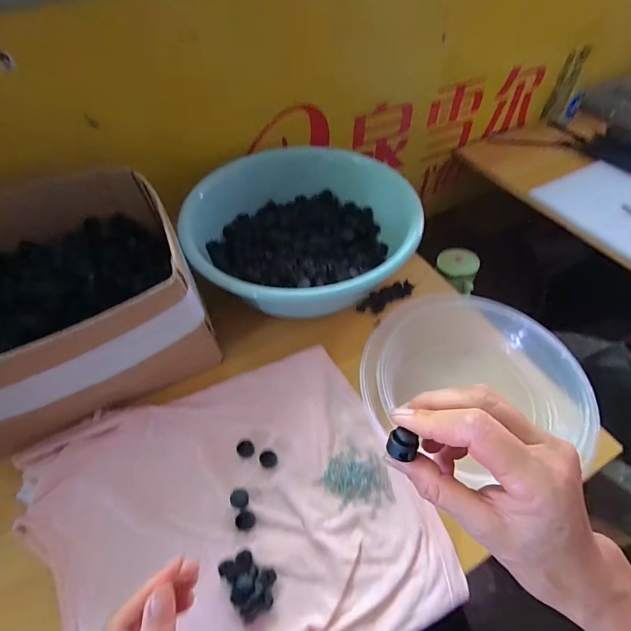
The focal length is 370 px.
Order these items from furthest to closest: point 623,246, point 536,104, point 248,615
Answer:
point 536,104, point 623,246, point 248,615

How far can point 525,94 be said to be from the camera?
0.804 meters

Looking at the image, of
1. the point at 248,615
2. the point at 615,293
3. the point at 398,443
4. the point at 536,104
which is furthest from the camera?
the point at 536,104

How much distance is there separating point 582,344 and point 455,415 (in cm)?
69.4

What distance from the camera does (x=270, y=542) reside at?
331 millimetres

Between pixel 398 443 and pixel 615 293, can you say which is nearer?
pixel 398 443

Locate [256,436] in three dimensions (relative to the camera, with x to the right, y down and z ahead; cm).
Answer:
(-6.1, 12.6, 38.8)

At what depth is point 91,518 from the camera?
344mm

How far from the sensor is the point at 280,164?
0.526 metres

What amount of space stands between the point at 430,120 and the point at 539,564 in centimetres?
74.9

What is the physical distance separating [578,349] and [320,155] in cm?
61.9

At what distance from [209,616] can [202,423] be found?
0.167m

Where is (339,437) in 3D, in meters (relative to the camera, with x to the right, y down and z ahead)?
(0.025, 0.126, 0.385)

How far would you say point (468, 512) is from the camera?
20.0cm

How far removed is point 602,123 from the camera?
2.705 ft

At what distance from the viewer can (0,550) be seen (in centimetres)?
34.6

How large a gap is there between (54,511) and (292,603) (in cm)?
23.3

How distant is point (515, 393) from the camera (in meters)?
0.416

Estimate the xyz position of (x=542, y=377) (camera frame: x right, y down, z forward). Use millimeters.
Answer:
(252, 69, 415)

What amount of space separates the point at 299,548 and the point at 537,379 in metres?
0.307

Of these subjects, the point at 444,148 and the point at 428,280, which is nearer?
the point at 428,280

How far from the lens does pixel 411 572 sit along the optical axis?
0.316 metres

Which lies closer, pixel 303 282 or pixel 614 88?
pixel 303 282
